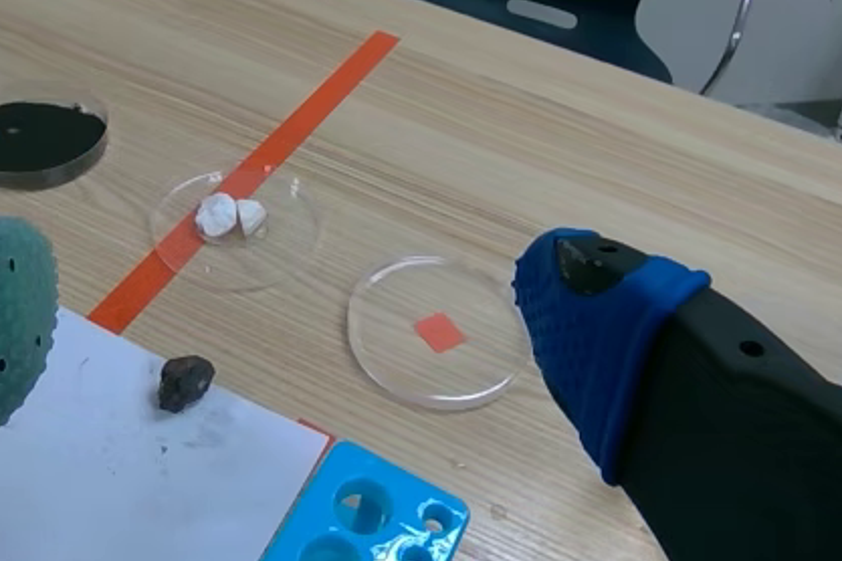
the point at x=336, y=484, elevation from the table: 74 mm
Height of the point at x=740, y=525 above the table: 235 mm
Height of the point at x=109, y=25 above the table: 0 mm
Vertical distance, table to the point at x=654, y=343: 237 mm
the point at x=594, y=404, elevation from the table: 222 mm
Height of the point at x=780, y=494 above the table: 243 mm
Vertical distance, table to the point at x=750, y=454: 243 mm
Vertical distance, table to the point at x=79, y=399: 0 mm
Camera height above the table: 312 mm
